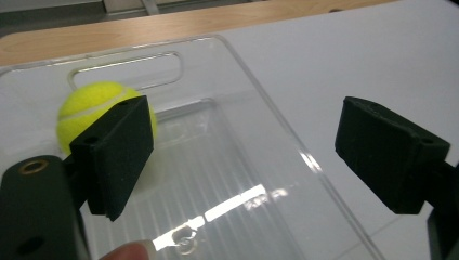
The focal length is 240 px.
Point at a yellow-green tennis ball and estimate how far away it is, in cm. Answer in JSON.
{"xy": [96, 96], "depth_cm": 14.8}
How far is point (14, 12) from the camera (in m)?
1.30
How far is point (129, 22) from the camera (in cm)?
35.5
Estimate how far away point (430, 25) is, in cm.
42.6
